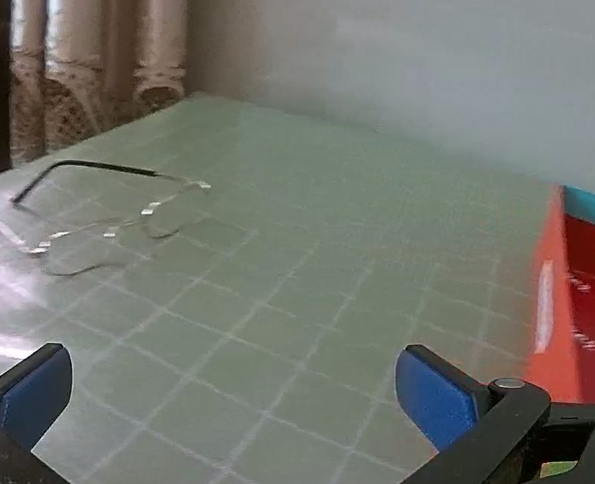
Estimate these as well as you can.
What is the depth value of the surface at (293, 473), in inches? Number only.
7.7
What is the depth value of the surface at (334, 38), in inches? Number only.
23.4
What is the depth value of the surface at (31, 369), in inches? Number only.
4.3
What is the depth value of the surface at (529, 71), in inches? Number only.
20.6
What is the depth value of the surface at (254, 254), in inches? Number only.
13.0
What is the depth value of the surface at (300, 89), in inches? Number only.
25.0
